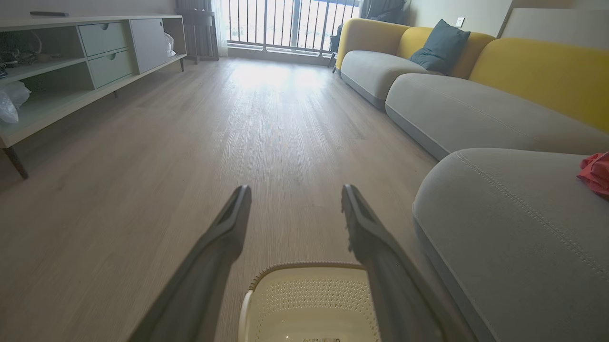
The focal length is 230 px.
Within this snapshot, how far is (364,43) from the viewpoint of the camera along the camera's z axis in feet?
8.413

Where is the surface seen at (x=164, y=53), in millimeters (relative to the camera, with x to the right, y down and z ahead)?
(-1074, -858, 1784)

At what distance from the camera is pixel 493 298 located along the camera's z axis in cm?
42.9

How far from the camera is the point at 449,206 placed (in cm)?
56.4

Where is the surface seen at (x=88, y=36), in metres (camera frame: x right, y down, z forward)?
(-0.989, -0.591, 1.024)

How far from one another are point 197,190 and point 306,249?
0.464m

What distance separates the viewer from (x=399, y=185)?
40.45 inches

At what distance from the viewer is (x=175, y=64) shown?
2527 millimetres

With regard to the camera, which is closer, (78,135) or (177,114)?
(78,135)

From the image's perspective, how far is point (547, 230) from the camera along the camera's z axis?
370 millimetres

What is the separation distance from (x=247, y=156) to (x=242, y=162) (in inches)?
1.92

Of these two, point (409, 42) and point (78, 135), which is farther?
point (409, 42)

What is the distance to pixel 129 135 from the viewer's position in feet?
3.769

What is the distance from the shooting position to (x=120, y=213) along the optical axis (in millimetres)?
741

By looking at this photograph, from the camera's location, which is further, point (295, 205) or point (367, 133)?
point (367, 133)

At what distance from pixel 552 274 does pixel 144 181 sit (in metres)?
1.136

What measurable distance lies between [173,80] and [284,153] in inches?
59.05
